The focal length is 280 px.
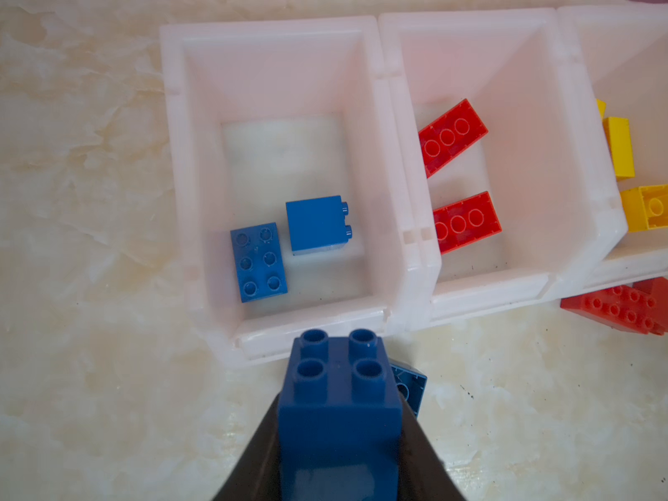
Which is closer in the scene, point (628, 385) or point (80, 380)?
point (80, 380)

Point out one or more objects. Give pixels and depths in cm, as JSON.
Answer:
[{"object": "blue brick", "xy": [336, 368], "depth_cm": 8.5}, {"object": "end bin", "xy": [260, 339], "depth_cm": 16.8}]

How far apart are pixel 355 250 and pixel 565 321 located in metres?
0.191

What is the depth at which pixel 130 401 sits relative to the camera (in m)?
0.196

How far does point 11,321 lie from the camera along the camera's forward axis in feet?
0.632

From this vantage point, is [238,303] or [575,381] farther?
[575,381]

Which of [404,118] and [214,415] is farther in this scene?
[214,415]

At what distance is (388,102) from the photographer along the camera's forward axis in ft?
0.506

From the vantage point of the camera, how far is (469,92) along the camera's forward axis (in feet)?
0.751

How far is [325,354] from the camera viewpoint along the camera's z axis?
8.9 cm

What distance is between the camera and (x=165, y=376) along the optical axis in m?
0.200

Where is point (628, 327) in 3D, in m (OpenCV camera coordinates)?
(0.238, 0.058, 0.222)

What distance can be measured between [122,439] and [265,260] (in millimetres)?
148

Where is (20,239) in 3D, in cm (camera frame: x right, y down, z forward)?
(-21.8, -0.7, 19.8)

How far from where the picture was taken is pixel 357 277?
219 millimetres

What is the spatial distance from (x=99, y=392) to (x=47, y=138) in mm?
175

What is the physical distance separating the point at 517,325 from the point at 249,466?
0.240m

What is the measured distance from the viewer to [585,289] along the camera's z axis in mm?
204
